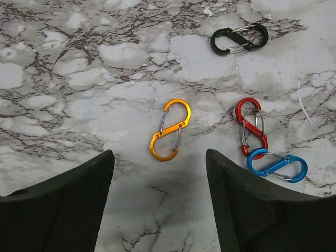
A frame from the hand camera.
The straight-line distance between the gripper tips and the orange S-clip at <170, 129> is 24 millimetres.
